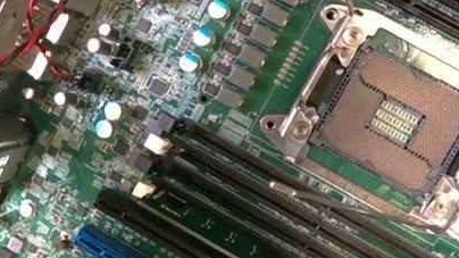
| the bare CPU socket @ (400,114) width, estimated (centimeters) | 5.8 |
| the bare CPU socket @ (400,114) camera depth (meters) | 0.198 |
